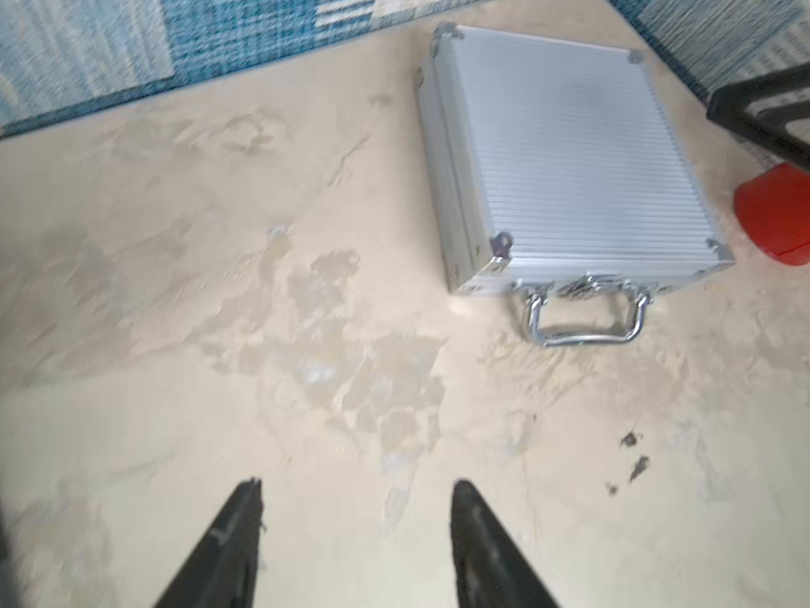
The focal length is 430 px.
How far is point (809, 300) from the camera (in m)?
0.404
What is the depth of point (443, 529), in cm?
26.5
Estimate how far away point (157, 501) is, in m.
0.239
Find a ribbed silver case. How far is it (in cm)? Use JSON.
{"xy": [568, 196], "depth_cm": 31.2}
